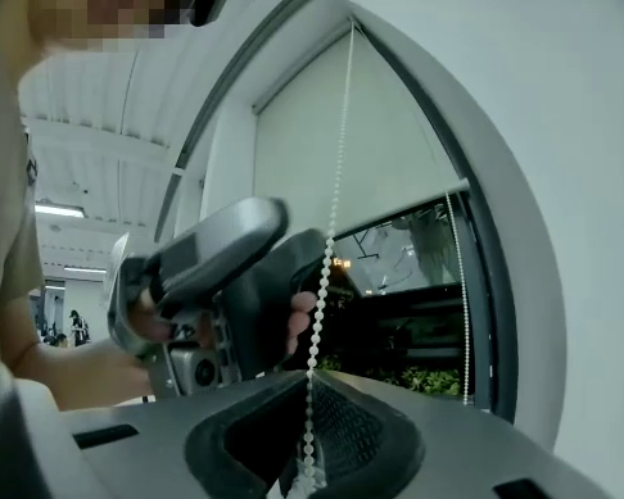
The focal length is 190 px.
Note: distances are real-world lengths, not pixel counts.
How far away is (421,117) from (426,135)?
6.3cm

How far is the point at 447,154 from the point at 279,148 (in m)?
0.715

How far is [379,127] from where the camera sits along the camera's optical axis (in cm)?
52.7

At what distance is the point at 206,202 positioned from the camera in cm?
75.0

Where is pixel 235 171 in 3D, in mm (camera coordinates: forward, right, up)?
(882, -362, 383)

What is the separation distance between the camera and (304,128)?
0.767 meters

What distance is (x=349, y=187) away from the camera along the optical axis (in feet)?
1.869

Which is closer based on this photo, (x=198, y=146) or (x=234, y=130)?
(x=234, y=130)

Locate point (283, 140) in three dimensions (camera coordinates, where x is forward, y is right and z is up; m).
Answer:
(0.861, -0.132, 0.513)

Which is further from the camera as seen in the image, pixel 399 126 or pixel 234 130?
pixel 234 130

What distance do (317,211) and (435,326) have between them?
0.781m

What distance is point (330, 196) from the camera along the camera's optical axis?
0.615 m

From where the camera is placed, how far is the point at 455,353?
0.565 meters

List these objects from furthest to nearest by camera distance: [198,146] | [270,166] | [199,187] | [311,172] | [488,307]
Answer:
1. [199,187]
2. [198,146]
3. [270,166]
4. [311,172]
5. [488,307]

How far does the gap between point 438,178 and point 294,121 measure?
0.708 m

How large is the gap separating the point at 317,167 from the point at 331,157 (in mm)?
64

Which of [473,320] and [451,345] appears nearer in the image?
[473,320]

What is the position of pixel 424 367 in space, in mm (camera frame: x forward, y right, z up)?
(641, 467, -472)

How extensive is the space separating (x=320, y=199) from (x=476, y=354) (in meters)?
0.601

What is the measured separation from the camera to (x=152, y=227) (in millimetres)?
2563

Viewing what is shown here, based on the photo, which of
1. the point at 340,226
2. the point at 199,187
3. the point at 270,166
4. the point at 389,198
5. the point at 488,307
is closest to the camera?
the point at 488,307

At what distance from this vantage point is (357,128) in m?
0.582

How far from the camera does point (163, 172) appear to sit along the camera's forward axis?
5.279ft
